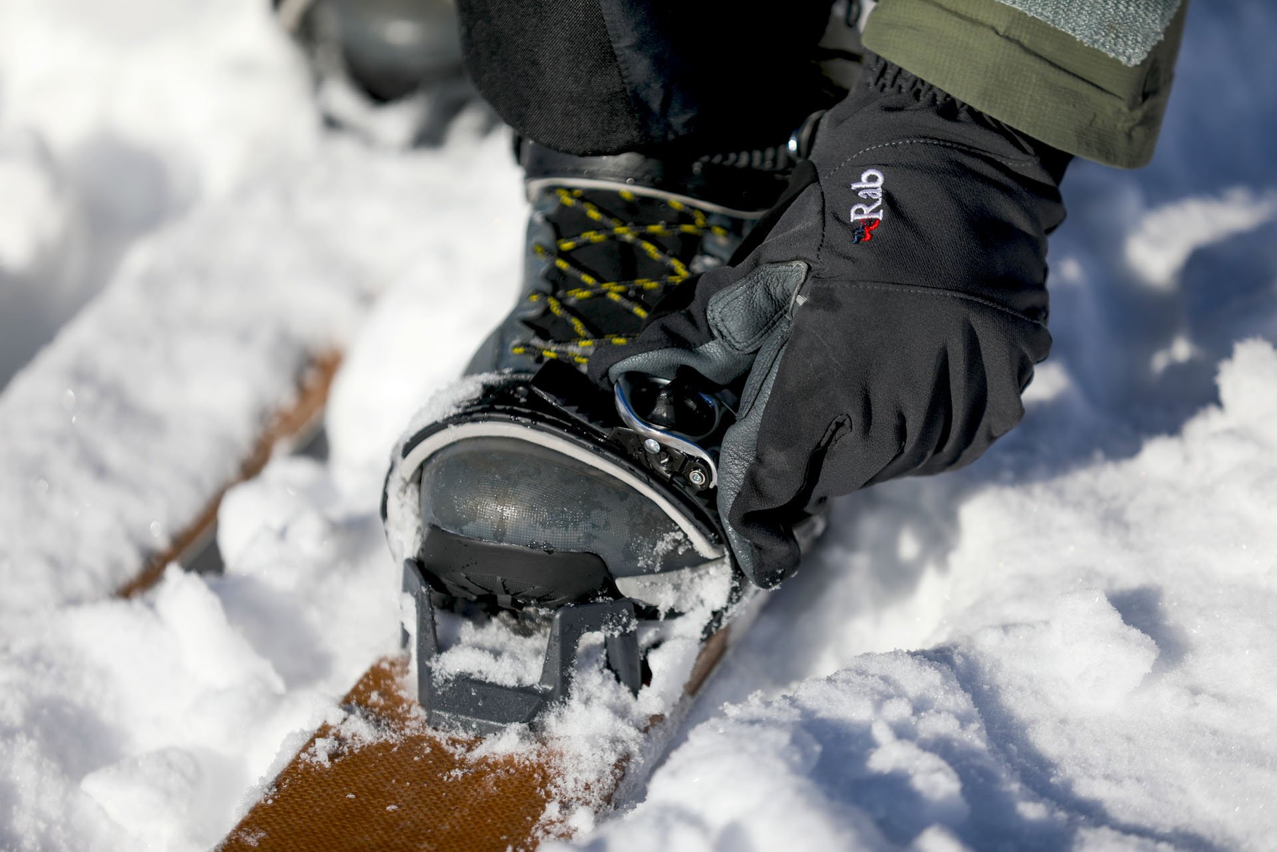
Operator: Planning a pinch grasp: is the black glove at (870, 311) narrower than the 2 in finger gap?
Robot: No.
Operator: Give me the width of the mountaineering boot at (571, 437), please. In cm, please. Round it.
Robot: About 11 cm.
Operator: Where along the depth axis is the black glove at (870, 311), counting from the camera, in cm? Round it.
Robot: About 49 cm.
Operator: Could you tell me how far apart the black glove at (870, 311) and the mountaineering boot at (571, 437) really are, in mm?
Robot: About 129 mm.
